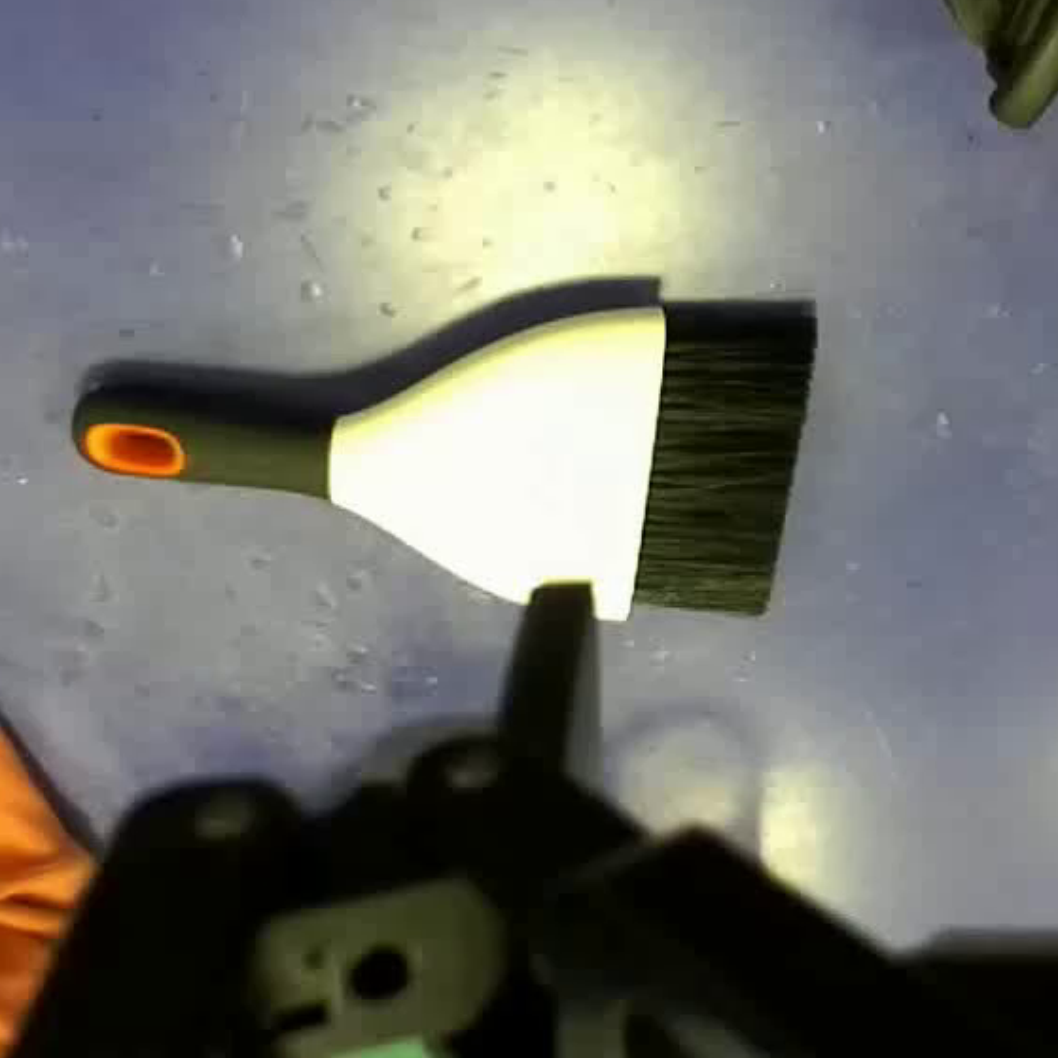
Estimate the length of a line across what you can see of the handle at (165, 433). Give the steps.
Actual size ≈ 9.9 cm
Opposite edges: (74, 423), (330, 452)
Size in the image = √((330 - 74)² + (452 - 423)²) = 258 px
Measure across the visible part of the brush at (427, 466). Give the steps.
Actual size ≈ 27.1 cm
Opposite edges: (130, 475), (796, 457)
Size in the image = √((796 - 130)² + (475 - 457)²) = 666 px
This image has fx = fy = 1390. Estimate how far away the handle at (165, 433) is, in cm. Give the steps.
Distance = focal length × actual size / size in the image = 1390 × 9.9 / 258 = 53.3 cm
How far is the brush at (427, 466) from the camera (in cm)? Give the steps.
Distance = focal length × actual size / size in the image = 1390 × 27.1 / 666 = 56.6 cm
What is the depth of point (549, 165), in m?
0.524
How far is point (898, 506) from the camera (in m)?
0.622
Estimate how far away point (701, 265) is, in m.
0.551
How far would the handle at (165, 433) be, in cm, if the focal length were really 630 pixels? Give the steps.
Distance = focal length × actual size / size in the image = 630 × 9.9 / 258 = 24.2 cm
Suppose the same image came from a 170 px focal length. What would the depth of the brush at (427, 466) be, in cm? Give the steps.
Distance = focal length × actual size / size in the image = 170 × 27.1 / 666 = 6.9 cm
